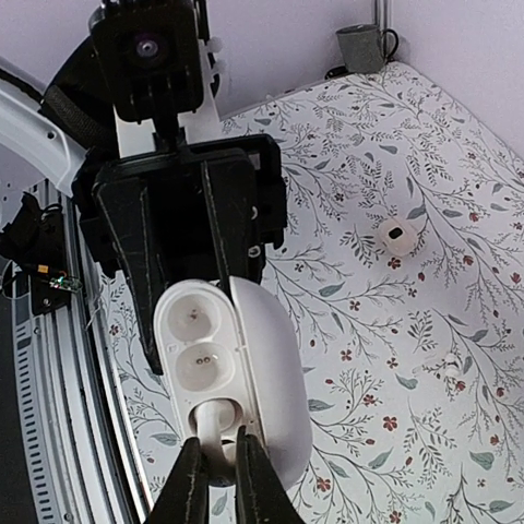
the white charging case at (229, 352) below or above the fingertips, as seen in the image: Above.
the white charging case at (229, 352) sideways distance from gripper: Right by 0.3 centimeters.
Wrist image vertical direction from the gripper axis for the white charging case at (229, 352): Up.
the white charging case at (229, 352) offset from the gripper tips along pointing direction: 1.9 centimeters.
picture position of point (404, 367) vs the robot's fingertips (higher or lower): Higher.
